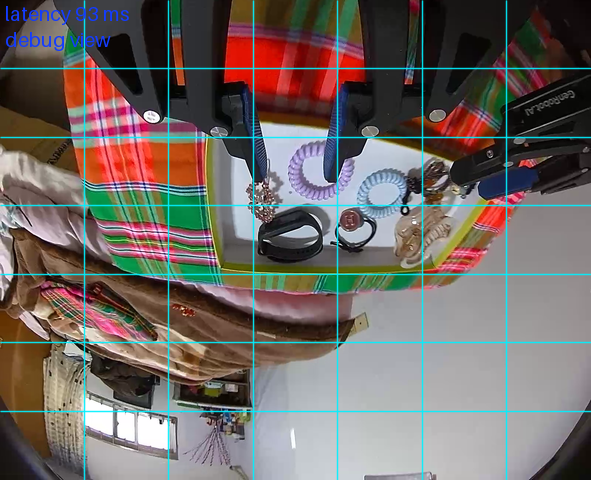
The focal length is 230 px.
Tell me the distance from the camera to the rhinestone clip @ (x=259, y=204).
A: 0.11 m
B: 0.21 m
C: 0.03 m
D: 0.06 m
B
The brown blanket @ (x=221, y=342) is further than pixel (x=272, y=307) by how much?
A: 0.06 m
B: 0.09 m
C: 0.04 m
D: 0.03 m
A
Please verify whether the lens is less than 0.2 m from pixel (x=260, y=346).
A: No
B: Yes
A
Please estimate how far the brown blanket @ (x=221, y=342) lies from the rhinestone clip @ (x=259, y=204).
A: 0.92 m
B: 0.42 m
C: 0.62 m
B
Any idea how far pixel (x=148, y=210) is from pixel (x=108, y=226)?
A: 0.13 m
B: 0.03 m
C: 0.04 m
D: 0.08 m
D
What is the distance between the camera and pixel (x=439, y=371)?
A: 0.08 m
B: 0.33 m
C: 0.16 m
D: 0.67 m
D
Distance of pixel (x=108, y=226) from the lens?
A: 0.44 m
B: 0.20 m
B
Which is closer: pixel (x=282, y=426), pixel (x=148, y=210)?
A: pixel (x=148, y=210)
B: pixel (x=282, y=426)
A
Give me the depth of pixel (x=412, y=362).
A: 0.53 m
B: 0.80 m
B
